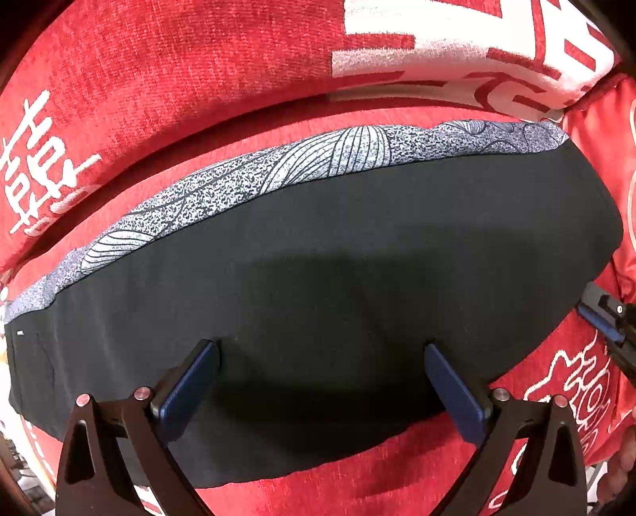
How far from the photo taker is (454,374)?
2.95 inches

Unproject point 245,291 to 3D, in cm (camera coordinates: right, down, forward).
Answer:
(-3.8, 1.2, 12.3)

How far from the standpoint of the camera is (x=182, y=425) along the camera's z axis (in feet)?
0.21

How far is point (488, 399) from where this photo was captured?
0.06 meters

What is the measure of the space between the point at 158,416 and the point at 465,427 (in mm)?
100

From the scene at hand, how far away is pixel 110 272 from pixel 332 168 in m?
0.18

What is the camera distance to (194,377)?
0.08 meters

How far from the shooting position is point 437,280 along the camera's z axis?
117mm

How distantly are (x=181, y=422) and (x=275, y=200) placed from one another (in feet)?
0.40

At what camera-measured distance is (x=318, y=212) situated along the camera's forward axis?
0.13 metres

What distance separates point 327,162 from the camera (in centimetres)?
13.8

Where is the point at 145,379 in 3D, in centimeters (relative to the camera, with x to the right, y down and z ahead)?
(-10.8, 6.9, 11.2)

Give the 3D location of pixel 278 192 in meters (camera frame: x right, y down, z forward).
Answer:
(-0.024, -0.045, 0.137)

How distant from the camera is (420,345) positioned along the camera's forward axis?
109 millimetres

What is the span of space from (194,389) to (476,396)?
0.10m

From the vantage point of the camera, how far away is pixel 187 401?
7.3 centimetres
